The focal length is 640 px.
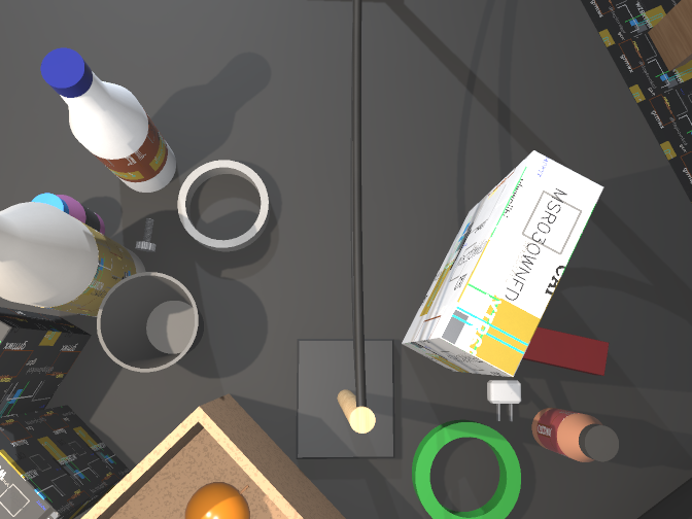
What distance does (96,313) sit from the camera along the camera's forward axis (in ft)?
1.955

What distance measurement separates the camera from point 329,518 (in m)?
0.562

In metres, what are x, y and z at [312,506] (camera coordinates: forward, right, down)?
(0.544, -0.028, 0.208)

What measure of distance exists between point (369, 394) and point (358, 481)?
87 millimetres

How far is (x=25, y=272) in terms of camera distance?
442 millimetres

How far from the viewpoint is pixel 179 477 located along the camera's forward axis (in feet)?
2.078

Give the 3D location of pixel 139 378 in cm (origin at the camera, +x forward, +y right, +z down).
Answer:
(64.9, -20.7, 11.9)

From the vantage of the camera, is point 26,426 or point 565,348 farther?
point 565,348

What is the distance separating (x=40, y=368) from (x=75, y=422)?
0.252 feet

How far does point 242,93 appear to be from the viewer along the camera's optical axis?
69.9 cm

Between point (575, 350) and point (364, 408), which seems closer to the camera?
point (364, 408)

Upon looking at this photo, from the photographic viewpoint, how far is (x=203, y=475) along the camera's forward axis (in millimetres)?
635

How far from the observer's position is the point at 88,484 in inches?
21.01

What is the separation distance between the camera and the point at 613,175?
70.5 centimetres

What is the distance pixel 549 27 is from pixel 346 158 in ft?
0.916

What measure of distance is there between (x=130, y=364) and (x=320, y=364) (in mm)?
184

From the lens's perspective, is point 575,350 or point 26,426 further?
point 575,350
